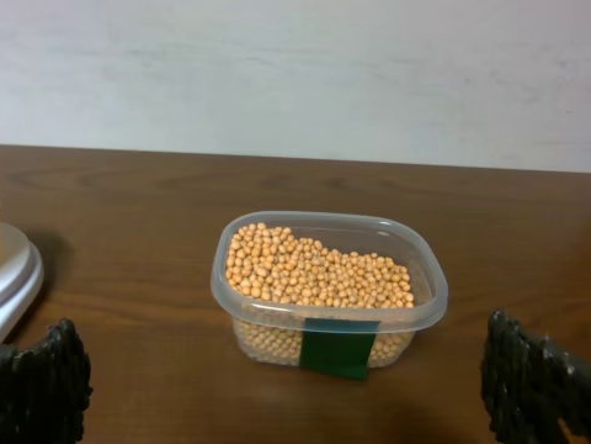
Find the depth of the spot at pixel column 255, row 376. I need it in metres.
approximately 0.282 metres

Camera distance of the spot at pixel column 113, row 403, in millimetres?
approximately 255 millimetres

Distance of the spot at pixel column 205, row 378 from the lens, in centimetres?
approximately 27.8 centimetres

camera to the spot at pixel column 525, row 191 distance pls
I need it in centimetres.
approximately 61.4 centimetres

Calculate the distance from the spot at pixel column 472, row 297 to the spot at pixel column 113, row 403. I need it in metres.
approximately 0.316 metres

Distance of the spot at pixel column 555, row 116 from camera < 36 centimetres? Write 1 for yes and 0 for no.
0

